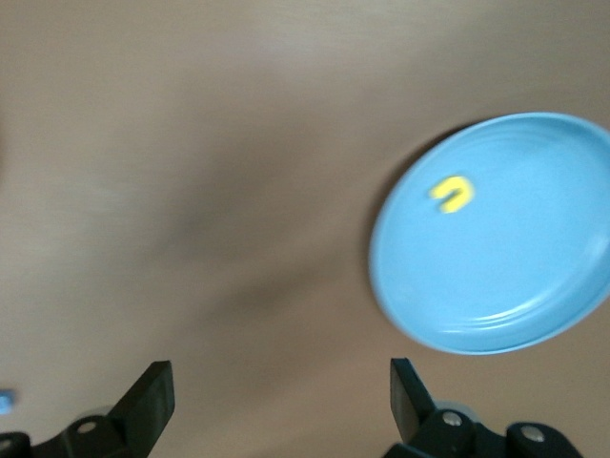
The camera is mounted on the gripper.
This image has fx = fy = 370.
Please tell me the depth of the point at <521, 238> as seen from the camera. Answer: 11.4 inches.
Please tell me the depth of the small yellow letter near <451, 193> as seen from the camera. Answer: 10.7 inches.
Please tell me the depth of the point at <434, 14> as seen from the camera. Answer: 9.1 inches.
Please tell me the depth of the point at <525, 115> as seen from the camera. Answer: 9.2 inches.
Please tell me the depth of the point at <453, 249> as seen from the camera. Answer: 11.5 inches.
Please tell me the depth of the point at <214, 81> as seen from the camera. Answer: 9.6 inches.
